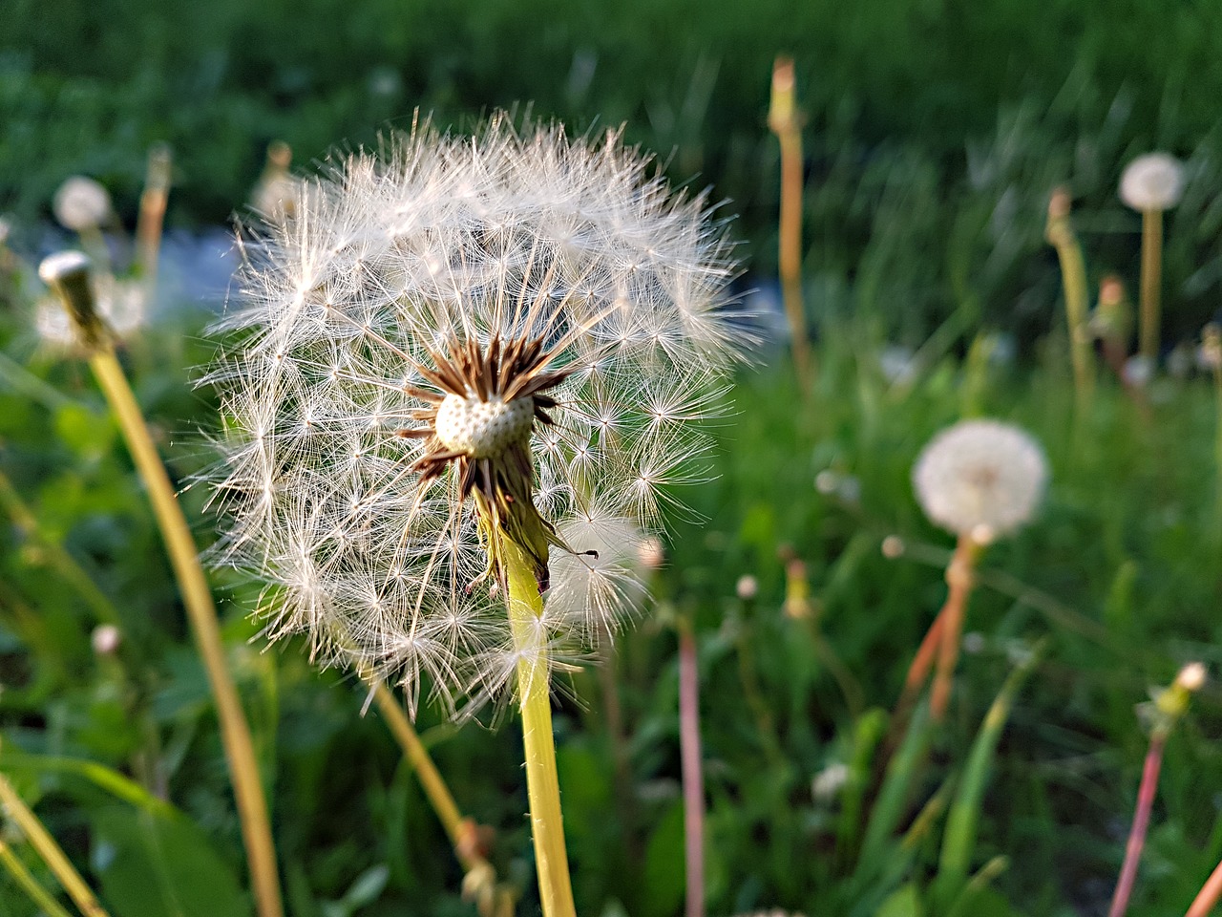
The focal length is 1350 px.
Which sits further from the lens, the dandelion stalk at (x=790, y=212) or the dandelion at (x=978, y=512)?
the dandelion stalk
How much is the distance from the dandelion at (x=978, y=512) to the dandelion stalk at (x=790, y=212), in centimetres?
17.2 cm
